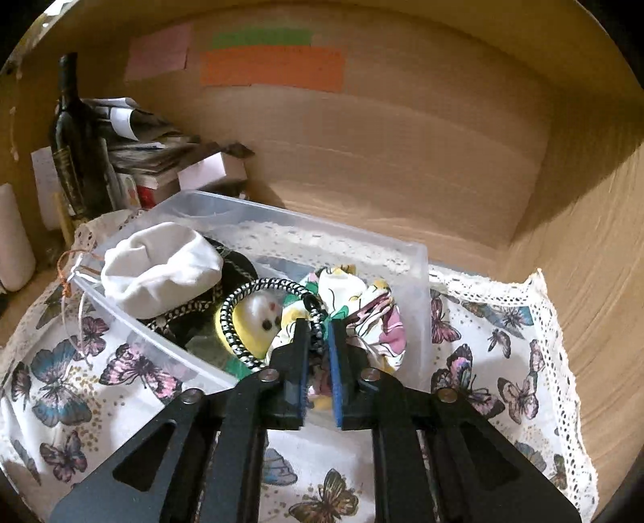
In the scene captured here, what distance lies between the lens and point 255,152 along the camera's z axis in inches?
12.64

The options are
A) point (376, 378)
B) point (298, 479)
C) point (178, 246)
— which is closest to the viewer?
point (376, 378)

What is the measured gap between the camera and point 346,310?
0.131 m

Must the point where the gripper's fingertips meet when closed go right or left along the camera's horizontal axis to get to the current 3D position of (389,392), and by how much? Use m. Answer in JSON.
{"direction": "right", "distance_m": 0.022}

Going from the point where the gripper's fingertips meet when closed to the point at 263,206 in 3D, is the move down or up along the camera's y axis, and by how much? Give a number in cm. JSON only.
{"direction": "up", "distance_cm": 9.3}

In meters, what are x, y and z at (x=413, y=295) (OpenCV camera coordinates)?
(0.072, 0.021, 0.172)

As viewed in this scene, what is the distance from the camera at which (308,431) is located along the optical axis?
0.141m

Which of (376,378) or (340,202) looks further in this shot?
(340,202)

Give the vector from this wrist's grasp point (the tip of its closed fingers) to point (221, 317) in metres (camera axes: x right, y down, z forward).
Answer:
(-0.056, -0.007, 0.005)

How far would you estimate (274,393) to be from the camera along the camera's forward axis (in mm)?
72

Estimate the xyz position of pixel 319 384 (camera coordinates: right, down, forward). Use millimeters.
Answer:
(2, 52, 102)

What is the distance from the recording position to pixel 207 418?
6.2 centimetres

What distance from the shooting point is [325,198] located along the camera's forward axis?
1.136 ft

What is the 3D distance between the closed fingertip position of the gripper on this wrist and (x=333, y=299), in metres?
0.023

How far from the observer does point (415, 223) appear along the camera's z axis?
0.341m

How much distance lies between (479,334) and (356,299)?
170mm

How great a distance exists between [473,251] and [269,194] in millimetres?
335

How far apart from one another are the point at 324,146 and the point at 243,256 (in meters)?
0.185

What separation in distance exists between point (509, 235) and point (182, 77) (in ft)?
1.877

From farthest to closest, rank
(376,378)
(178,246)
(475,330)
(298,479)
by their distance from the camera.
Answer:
(475,330)
(178,246)
(298,479)
(376,378)

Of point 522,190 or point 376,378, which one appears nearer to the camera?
point 376,378

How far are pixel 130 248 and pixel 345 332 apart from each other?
5.98 inches

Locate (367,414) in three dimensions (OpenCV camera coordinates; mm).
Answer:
(16, 44, 64)

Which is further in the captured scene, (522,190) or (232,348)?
(522,190)

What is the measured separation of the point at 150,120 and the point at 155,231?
231 millimetres

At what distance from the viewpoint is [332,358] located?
0.090 meters

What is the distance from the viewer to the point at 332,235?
0.219 meters
